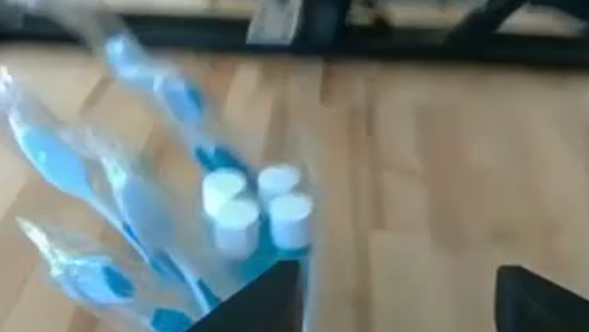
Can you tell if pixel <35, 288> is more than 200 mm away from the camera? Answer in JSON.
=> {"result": true}
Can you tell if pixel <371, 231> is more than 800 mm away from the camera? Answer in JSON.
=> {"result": false}
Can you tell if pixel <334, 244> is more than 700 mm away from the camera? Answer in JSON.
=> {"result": false}
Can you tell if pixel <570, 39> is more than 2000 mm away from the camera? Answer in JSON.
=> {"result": false}
